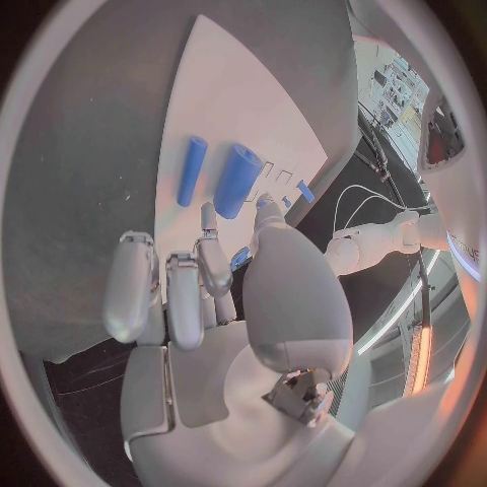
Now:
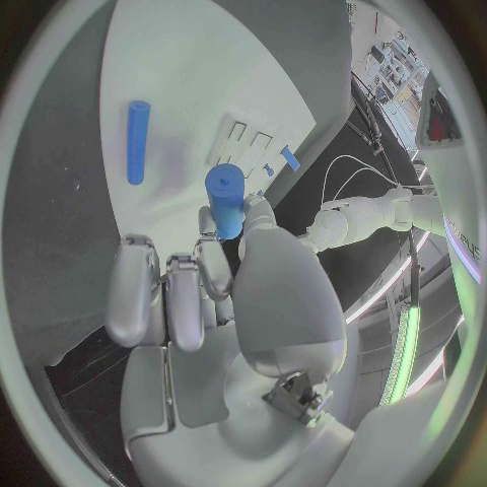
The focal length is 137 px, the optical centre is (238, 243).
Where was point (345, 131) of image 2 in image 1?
[353, 161]
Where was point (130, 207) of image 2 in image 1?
[171, 225]
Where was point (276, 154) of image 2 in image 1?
[293, 188]
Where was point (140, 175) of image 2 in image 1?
[188, 198]
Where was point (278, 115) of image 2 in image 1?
[297, 154]
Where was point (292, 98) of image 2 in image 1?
[309, 139]
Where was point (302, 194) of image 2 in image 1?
[314, 224]
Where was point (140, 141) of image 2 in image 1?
[197, 170]
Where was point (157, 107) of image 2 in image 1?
[210, 143]
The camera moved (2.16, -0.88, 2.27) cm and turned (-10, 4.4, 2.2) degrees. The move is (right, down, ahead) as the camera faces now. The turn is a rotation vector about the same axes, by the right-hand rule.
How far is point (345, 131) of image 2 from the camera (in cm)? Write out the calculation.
In image 1: (353, 161)
Lens distortion: too large to triangulate
Depth ≈ 48.0 cm
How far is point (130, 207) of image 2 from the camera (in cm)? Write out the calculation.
In image 1: (171, 225)
Lens distortion: too large to triangulate
Depth ≈ 11.4 cm
